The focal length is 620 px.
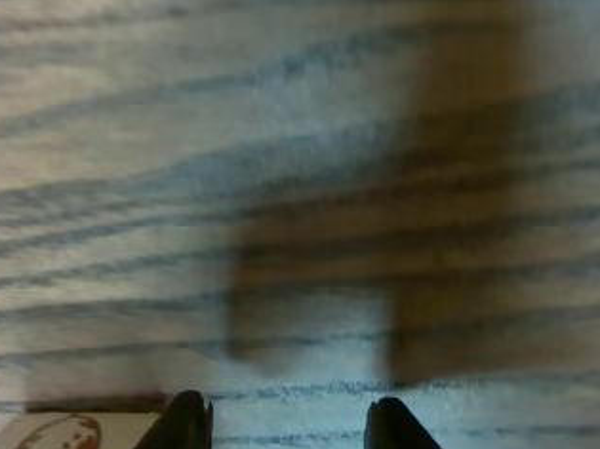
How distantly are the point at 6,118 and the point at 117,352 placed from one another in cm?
4.5

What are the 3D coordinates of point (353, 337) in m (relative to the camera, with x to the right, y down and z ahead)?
(0.009, 0.019, 0.104)

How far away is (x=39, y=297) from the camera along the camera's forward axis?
0.11 meters

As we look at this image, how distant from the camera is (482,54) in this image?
86 millimetres

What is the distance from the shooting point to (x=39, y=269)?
0.364 feet

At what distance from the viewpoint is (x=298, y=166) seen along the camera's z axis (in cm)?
9.6

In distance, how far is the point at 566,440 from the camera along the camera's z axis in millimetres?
103

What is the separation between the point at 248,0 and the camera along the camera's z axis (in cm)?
9.0

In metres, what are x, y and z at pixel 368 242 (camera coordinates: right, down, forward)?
(0.011, 0.003, 0.098)

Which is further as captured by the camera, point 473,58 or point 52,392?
point 52,392

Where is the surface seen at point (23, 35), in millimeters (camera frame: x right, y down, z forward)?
(-44, -30, 98)

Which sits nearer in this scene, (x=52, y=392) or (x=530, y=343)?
(x=530, y=343)

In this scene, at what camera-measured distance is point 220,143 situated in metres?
0.10

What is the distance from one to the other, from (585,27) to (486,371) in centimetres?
5.5

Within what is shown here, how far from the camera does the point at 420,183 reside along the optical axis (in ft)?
0.31

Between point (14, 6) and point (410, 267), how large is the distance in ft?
0.25

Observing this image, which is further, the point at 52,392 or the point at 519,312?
the point at 52,392

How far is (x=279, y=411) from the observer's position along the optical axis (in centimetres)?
11.1

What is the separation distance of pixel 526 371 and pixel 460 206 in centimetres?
3.0
